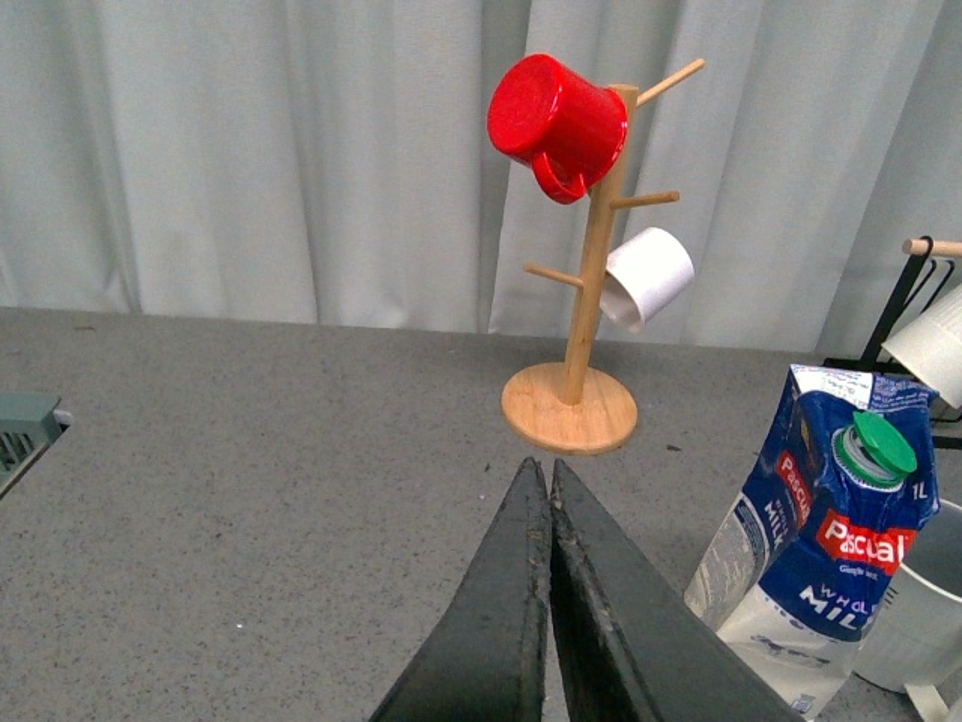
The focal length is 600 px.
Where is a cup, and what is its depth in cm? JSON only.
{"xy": [559, 124], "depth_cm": 37.1}
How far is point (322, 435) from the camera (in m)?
0.532
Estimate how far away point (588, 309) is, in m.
0.511
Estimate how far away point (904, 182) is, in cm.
61.1
